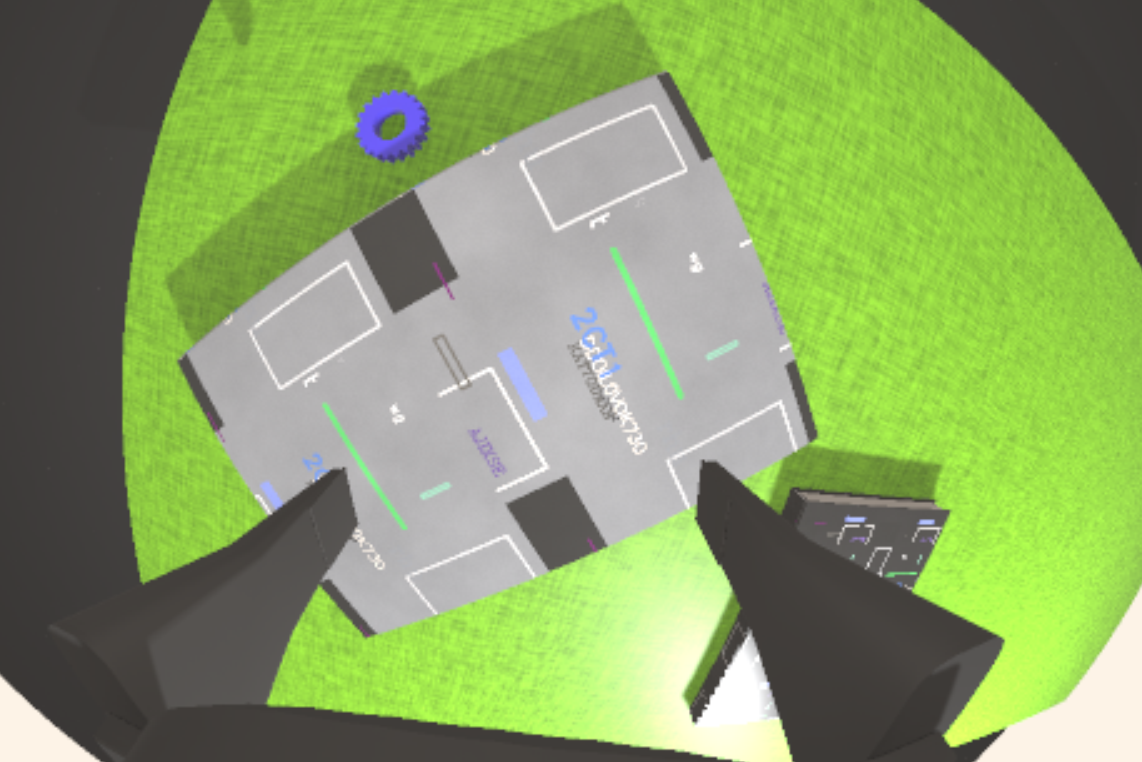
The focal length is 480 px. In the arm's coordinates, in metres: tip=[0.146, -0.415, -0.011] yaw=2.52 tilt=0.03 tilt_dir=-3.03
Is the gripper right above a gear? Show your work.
Gear: pixel (381, 116)
Where the gripper would land: (527, 411)
Offset right in the image ≈ -0.057 m
Offset up in the image ≈ 0.121 m
Image right, in the arm's axes = (cos(yaw), sin(yaw)) = (cos(2.52), sin(2.52)) = (-0.813, 0.582)
Image up, in the arm's axes = (-sin(yaw), cos(yaw)) = (-0.582, -0.813)
Move = offset right * image right + offset up * image up = -0.057 * (-0.813, 0.582) + 0.121 * (-0.582, -0.813) = (-0.024, -0.132) m
Goal = tip + move = (0.146, -0.415) + (-0.024, -0.132) = (0.122, -0.547) m
Length of the move = sqrt((-0.024)^2 + (-0.132)^2) = 0.134 m
Lined up (within 0.02 m)? 0.134 >= 0.02, so no
